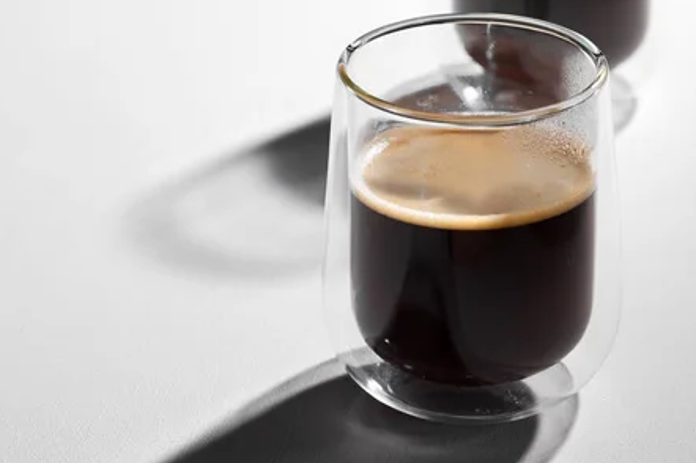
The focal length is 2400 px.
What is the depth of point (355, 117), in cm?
67.2
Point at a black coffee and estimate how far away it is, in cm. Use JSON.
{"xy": [471, 251], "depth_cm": 65.6}
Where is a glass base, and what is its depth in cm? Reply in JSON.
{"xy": [457, 396], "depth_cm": 69.8}
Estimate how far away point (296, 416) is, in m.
0.703
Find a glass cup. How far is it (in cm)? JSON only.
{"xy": [471, 216], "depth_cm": 65.5}
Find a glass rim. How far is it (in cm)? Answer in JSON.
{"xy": [476, 117], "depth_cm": 63.6}
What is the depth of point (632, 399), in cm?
70.4
